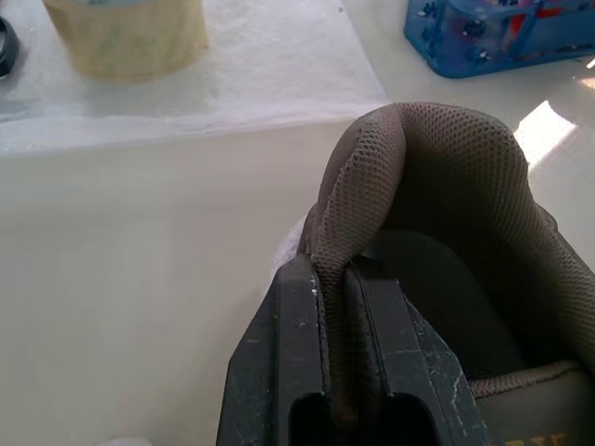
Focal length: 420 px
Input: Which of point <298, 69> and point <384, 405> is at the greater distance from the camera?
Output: Of point <298, 69> and point <384, 405>, the one sitting further away is point <298, 69>.
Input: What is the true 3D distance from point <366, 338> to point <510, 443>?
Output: The direct distance between point <366, 338> and point <510, 443> works out to 0.037 metres.
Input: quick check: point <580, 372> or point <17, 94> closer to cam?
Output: The nearer to the camera, of point <580, 372> and point <17, 94>, is point <580, 372>.
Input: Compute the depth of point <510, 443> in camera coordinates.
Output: The depth at point <510, 443> is 0.075 metres.
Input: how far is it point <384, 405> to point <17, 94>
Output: The vector from point <384, 405> to point <17, 94> has a length of 0.281 metres.
